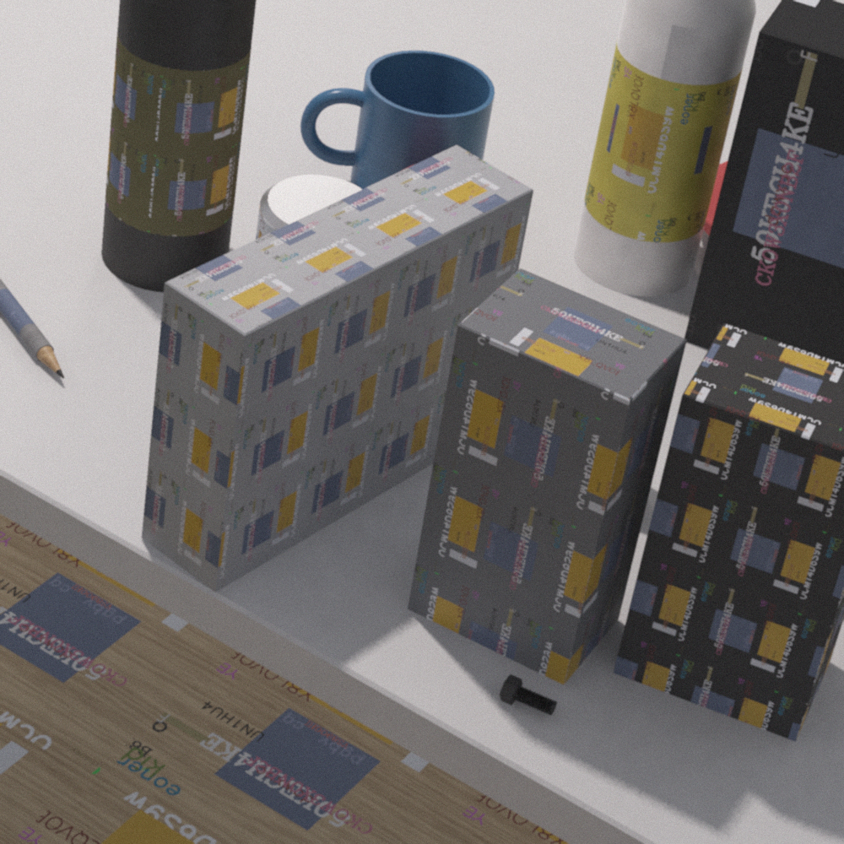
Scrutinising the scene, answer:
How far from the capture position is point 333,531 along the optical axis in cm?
134.2

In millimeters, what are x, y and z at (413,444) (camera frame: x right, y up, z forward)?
(-4, -12, 1370)

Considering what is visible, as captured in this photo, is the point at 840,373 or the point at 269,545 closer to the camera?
the point at 840,373

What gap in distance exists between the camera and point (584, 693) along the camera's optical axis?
49.92 inches

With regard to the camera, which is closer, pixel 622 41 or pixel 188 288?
pixel 188 288

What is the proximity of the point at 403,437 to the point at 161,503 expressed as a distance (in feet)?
0.47

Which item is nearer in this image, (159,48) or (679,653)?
(679,653)

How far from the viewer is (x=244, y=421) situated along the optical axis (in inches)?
48.40

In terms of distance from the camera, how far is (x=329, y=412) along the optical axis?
1.29 meters

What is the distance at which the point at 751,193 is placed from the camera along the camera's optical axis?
145.6 centimetres

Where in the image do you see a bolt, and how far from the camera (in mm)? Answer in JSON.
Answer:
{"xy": [525, 695], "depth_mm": 1249}

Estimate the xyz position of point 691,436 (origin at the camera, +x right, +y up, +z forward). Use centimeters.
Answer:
(12.6, -0.7, 118.6)

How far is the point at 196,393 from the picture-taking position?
1235mm

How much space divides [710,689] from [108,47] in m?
0.69

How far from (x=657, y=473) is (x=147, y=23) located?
37.7cm

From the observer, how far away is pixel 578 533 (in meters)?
1.22

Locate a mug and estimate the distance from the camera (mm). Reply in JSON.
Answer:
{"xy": [403, 129], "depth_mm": 1556}

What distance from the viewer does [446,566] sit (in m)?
1.27

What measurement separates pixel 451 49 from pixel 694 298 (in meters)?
0.36
